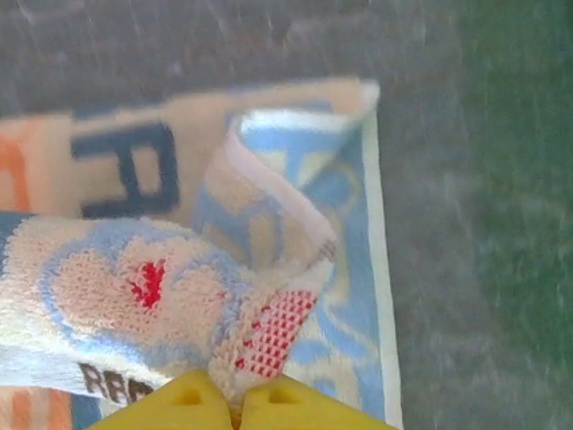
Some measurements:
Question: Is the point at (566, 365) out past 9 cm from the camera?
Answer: Yes.

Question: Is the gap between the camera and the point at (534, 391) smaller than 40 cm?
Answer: Yes.

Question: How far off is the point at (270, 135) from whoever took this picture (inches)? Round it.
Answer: 8 in.

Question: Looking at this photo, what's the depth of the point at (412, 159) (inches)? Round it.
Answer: 8 in.

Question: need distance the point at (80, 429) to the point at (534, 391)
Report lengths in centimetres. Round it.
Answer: 17 cm.

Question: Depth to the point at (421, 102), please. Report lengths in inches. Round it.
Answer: 8 in.

